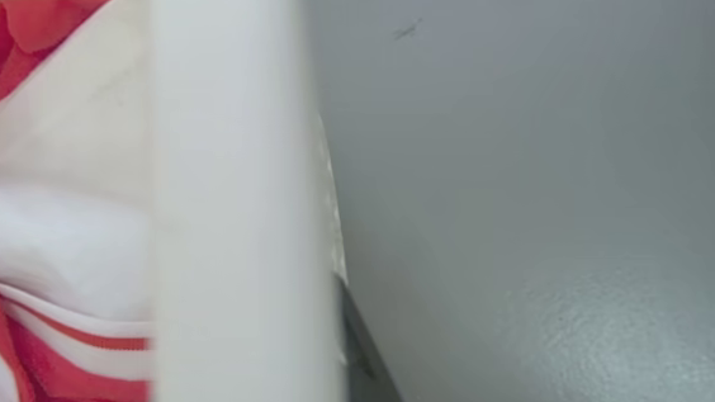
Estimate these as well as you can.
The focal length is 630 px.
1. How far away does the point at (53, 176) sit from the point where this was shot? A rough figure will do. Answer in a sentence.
The point at (53, 176) appears at a camera distance of 0.16 meters.
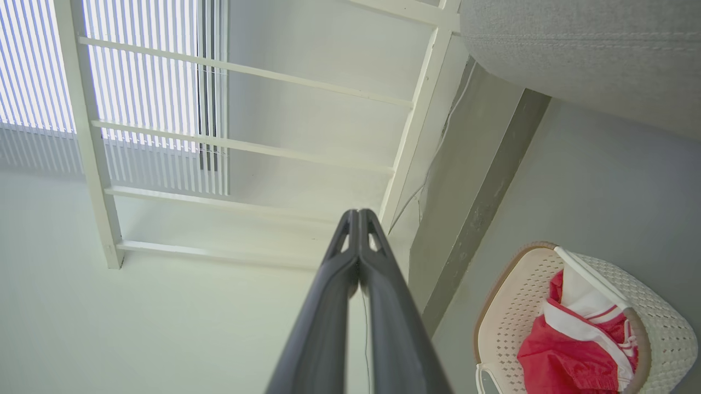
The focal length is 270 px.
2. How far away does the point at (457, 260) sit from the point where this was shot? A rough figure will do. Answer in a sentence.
The point at (457, 260) appears at a camera distance of 0.77 meters.
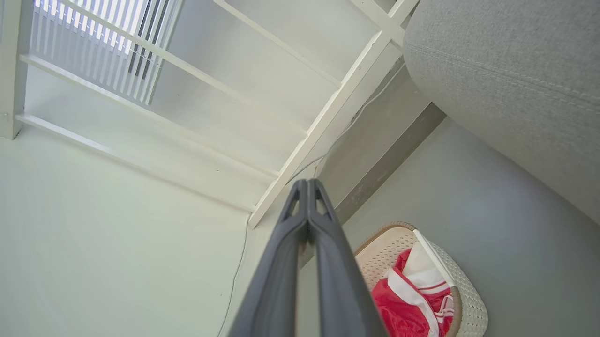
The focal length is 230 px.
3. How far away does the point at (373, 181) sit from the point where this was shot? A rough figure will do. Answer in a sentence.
The point at (373, 181) appears at a camera distance of 0.71 meters.
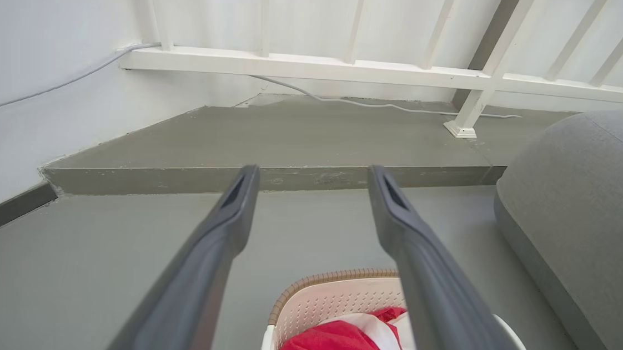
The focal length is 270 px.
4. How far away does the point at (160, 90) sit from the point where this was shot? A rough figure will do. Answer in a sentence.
The point at (160, 90) appears at a camera distance of 0.61 meters.
